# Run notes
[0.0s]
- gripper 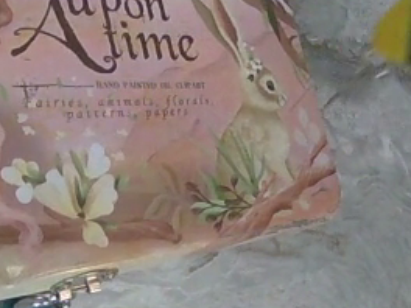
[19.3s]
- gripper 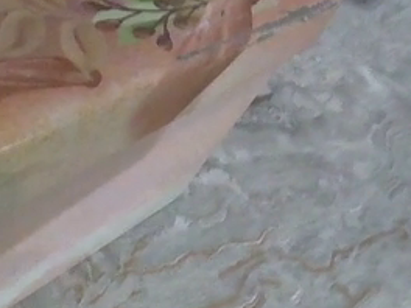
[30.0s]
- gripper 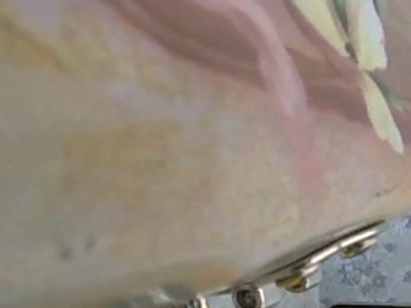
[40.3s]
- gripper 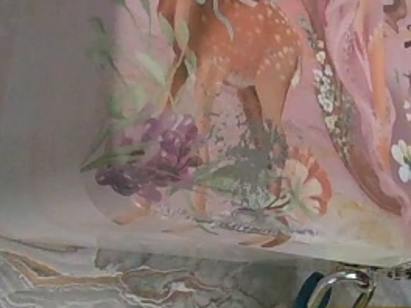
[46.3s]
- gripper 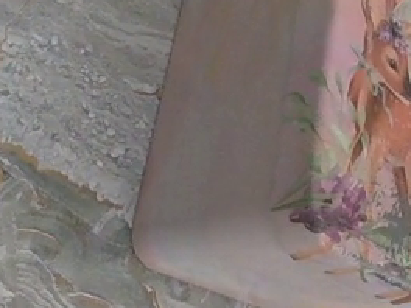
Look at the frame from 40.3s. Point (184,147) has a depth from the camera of 0.134 m.
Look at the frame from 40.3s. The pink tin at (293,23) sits 0.166 m from the camera.
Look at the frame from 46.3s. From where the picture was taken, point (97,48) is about 0.227 m away.
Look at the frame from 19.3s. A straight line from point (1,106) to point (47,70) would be 0.010 m long.
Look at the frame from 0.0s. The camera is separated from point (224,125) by 0.229 m.
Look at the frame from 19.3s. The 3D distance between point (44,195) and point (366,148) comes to 0.205 m.
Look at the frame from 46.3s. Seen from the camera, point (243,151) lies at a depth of 0.185 m.
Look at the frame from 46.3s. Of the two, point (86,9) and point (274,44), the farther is point (86,9).
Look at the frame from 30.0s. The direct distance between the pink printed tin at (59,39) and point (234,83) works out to 0.021 m.
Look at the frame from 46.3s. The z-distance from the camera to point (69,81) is 0.216 m.
